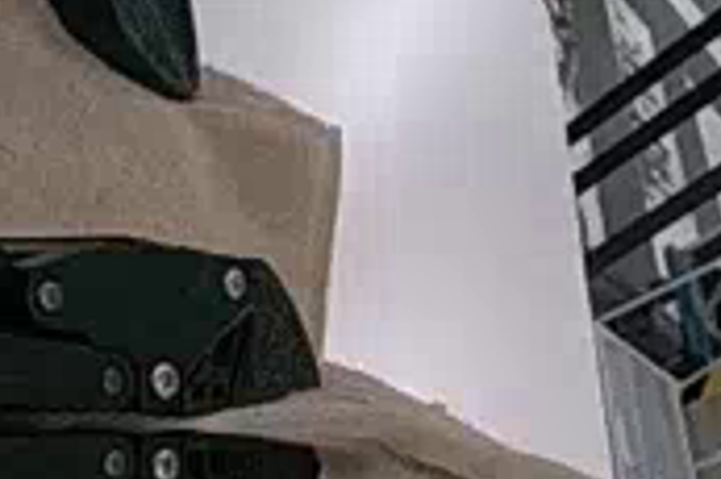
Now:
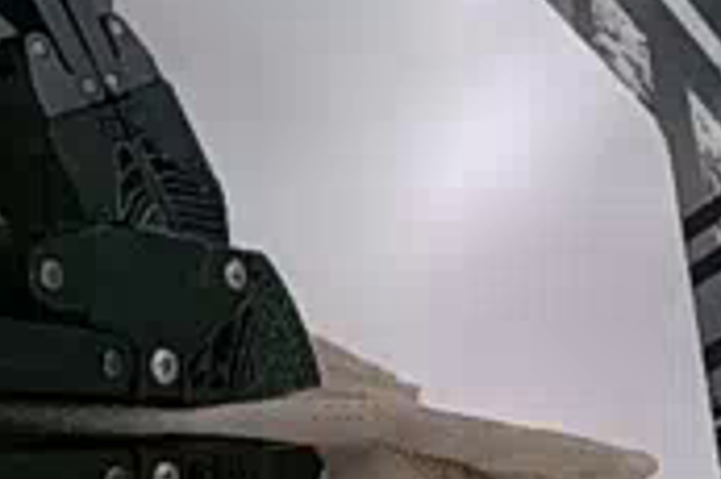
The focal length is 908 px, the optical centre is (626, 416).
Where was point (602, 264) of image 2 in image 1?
[479, 108]
